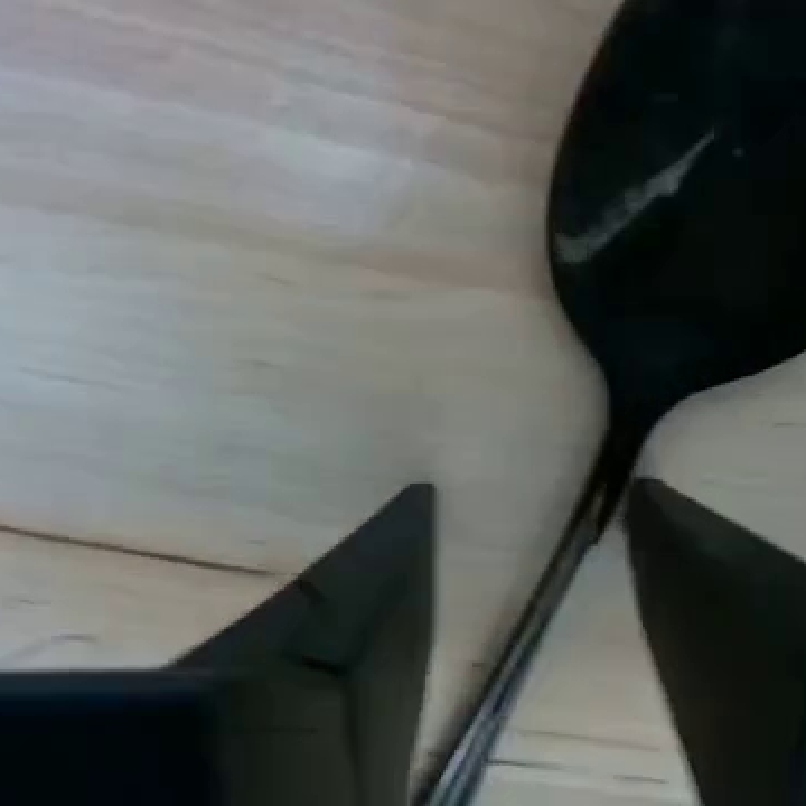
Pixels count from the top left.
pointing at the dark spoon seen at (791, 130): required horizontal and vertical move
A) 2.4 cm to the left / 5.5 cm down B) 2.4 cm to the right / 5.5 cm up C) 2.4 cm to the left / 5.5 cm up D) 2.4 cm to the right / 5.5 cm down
B)
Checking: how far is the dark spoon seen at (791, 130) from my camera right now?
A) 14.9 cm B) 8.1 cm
B)
